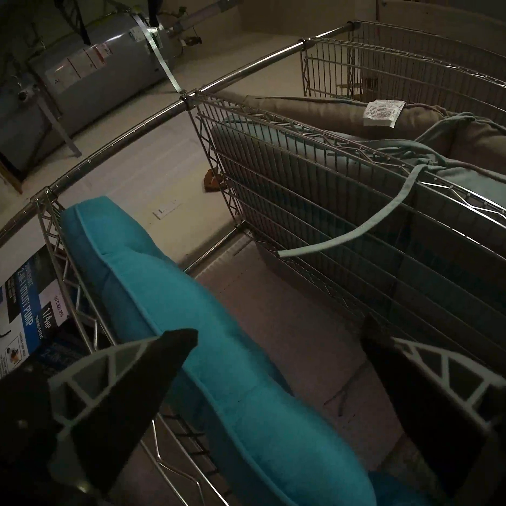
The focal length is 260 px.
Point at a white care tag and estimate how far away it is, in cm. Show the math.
Pixel: (380, 112)
Edge pixels: (364, 111), (399, 114)
Apparent size = sqrt((399 - 364)^2 + (114 - 111)^2) = 35 px
Real size: about 5.4 cm
Distance = focal length * real size / apparent size = 260 * 5.4 / 35 = 40.1 cm
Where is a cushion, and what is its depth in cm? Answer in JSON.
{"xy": [304, 484], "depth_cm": 16.1}
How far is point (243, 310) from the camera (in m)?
0.877
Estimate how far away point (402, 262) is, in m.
0.425
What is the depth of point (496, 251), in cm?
27.4
